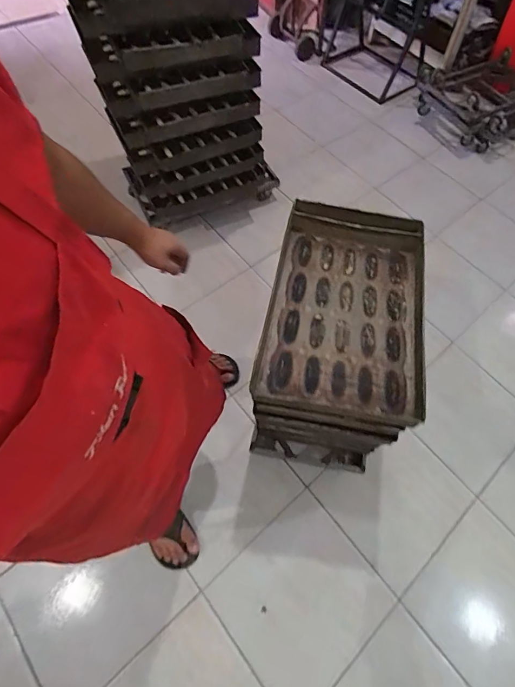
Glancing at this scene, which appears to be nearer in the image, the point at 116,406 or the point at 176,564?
the point at 116,406

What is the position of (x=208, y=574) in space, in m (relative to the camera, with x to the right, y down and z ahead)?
(-0.118, 0.630, 1.212)

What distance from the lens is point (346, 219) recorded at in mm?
1012

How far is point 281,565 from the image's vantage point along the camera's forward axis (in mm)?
1204

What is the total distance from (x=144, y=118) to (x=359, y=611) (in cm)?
161.3

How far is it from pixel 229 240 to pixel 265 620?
4.408ft

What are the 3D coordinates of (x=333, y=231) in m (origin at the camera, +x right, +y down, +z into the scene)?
(0.214, -0.314, 1.040)

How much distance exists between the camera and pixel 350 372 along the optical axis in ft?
2.887

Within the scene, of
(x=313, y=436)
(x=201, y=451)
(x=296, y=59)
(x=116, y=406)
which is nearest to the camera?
(x=116, y=406)

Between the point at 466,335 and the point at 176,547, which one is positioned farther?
the point at 466,335

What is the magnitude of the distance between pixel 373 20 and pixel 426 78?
0.591 m

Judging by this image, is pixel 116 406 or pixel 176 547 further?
pixel 176 547

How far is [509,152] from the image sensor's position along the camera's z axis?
5.692 feet

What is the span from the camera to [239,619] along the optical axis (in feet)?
3.829

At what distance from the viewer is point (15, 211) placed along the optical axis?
257mm

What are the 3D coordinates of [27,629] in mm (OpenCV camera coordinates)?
(-570, 721, 1203)

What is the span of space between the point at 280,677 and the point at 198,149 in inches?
62.12

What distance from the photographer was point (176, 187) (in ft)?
4.975

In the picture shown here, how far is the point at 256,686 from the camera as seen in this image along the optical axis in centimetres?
111.3

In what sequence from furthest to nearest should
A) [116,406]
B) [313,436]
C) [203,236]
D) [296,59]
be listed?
[296,59] > [203,236] > [313,436] > [116,406]

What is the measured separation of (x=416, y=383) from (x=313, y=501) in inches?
23.48

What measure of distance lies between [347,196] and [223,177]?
0.721 metres

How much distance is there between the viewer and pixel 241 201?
173.0 centimetres
